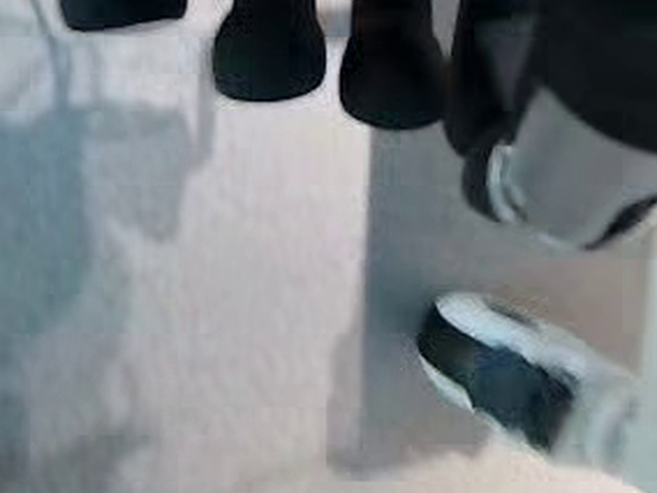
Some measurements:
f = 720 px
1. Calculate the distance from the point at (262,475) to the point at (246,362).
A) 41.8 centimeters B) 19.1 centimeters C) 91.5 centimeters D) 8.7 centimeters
D)
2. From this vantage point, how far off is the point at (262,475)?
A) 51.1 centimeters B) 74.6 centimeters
A)
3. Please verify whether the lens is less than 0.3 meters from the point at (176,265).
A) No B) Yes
A)
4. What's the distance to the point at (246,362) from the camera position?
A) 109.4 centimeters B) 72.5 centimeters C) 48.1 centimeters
C)
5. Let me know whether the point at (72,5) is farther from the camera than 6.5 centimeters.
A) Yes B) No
A)
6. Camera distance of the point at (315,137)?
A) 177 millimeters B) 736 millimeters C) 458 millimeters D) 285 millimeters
C)
